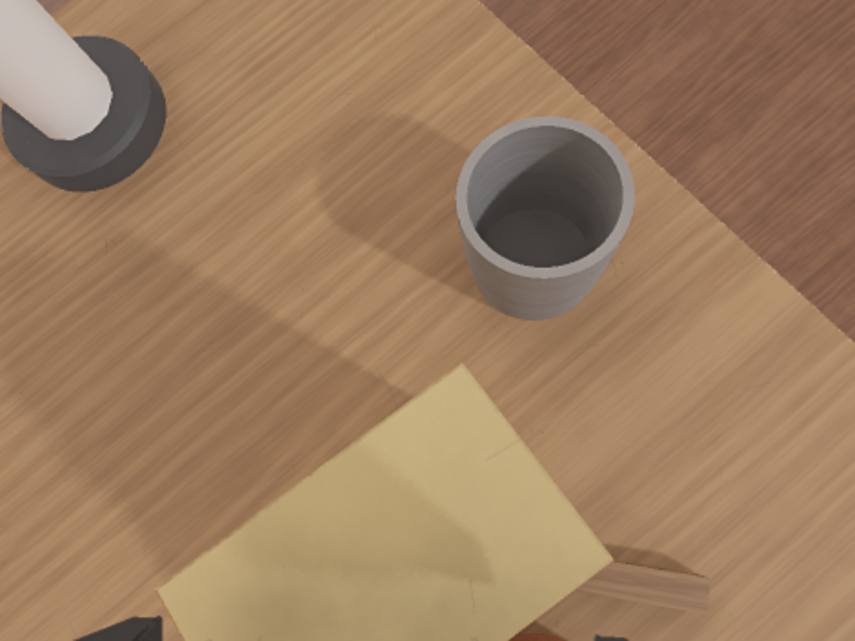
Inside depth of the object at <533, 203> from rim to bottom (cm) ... 6.7 cm
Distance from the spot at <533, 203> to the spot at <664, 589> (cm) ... 19.3 cm
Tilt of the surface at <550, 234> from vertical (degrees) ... 90°
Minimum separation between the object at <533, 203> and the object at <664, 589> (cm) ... 10.9 cm
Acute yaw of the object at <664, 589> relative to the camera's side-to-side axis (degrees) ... 9°
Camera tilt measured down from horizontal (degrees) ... 72°
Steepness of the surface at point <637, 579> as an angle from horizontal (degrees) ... 0°
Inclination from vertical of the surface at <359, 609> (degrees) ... 90°
